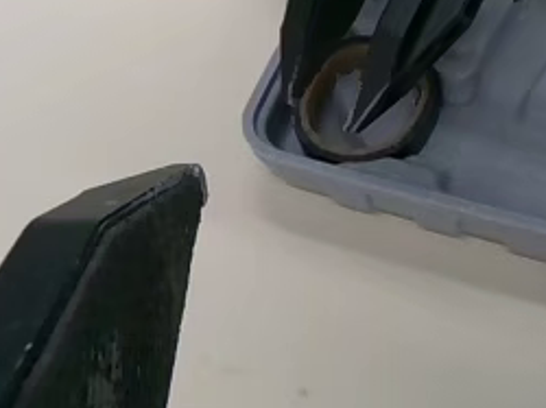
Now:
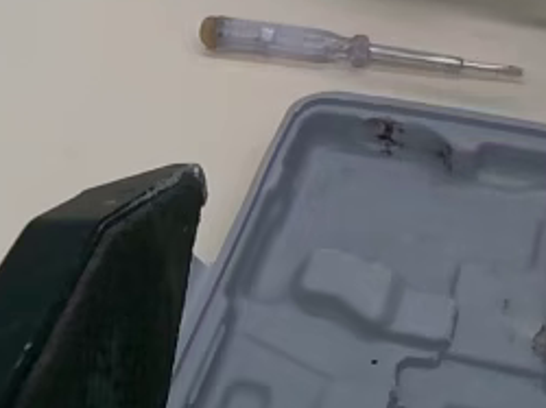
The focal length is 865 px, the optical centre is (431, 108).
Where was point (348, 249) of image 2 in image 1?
out of view
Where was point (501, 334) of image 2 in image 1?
out of view
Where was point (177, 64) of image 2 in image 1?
out of view
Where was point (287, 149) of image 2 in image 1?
out of view
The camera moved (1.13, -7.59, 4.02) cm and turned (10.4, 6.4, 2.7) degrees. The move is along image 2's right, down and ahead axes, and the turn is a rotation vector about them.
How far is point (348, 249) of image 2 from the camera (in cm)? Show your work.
In image 1: out of view, so can't triangulate
Depth ≈ 27.5 cm
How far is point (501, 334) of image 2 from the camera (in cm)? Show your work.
In image 1: out of view, so can't triangulate
Depth ≈ 25.2 cm
